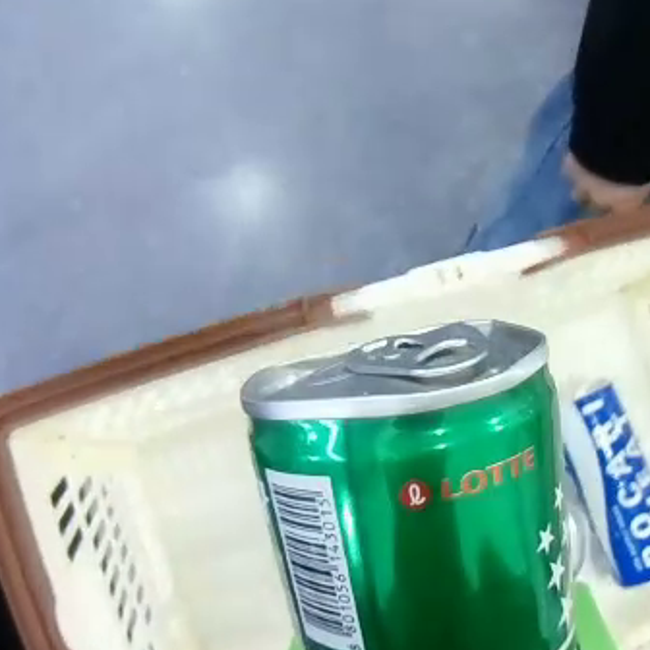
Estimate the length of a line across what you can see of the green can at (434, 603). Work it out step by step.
True size ≈ 4.5 cm
Edges: (298, 630), (570, 578)
Apparent size = √((570 − 298)² + (630 − 578)²) = 277 px
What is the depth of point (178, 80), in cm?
131.6
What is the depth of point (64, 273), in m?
1.261
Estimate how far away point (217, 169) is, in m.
1.316
